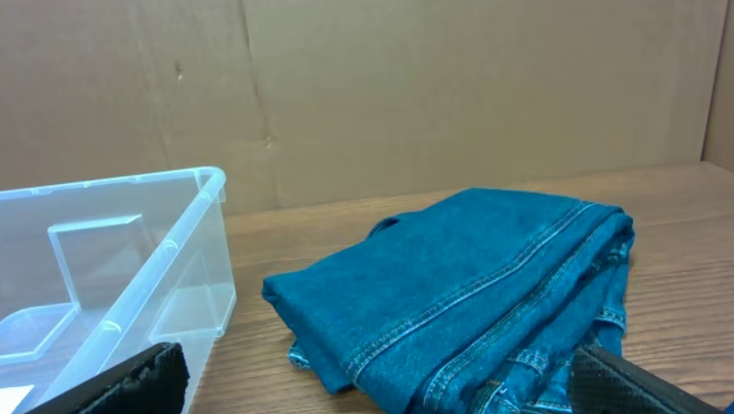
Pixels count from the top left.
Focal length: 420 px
Distance of the surface at (106, 69) from the lens?
Answer:
0.563 meters
Say which is nearer to the lens: the surface at (124, 226) or the surface at (1, 129).
Answer:
the surface at (124, 226)
What is the depth value of the surface at (92, 83)?
Answer:
0.569 meters
Guess how far the surface at (118, 86) is from the lens.
Answer:
0.571 meters
How far does the camera sit from the surface at (121, 31)?
Answer:
0.546 meters
depth of the surface at (345, 208)
Answer:
0.619 meters
What's the distance between the surface at (124, 226) and the surface at (121, 31)?
Answer:
0.288 meters
